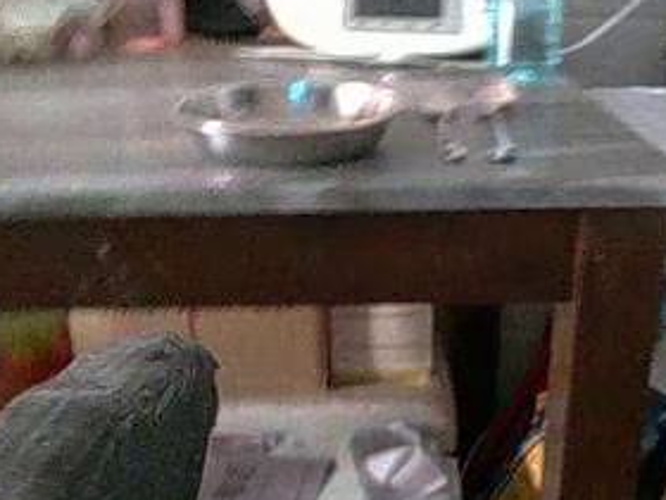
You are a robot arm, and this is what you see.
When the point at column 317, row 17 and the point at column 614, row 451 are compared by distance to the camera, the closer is the point at column 614, row 451.
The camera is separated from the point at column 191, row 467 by 3.7 inches.
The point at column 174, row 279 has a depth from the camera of 26.1 inches.
